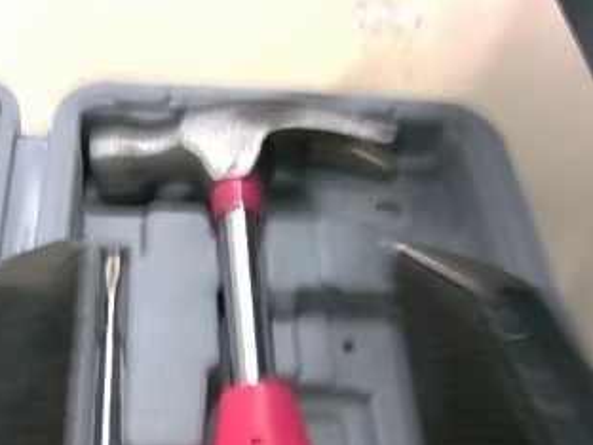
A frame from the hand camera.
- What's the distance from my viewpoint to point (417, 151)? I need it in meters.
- That's 0.206 m.
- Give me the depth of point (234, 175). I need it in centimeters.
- It's 16.8 cm away.
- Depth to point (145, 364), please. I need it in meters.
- Roughly 0.143 m from the viewpoint.
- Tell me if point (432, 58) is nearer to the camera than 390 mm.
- Yes.
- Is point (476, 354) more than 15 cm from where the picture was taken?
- No.
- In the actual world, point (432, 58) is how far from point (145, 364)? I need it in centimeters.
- Estimated: 17.7 cm.
